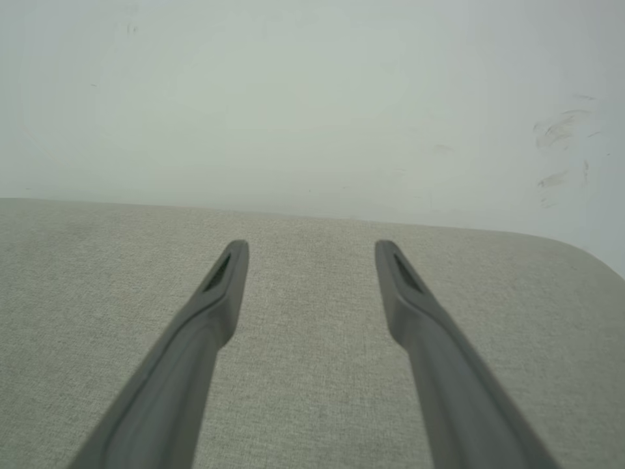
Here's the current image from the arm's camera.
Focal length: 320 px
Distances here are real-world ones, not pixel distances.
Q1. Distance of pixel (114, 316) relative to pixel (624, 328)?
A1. 0.480 m.

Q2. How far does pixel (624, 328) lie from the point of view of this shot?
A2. 0.297 m.

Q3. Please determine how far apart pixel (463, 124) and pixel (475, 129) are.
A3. 0.023 m.

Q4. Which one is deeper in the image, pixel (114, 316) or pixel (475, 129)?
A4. Pixel (475, 129).

